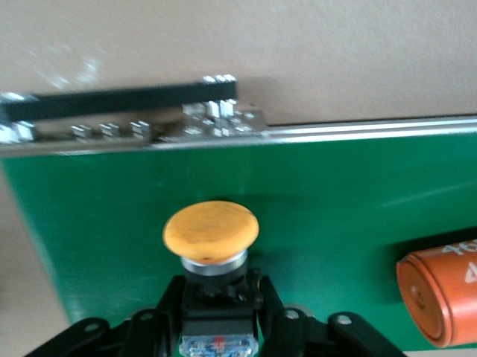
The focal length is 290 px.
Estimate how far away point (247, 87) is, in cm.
18.8
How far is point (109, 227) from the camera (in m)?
0.150
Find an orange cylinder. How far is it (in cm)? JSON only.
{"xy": [436, 277], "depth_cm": 13.5}
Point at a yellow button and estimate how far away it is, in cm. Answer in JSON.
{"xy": [207, 232], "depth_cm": 12.0}
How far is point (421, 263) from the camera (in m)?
0.143
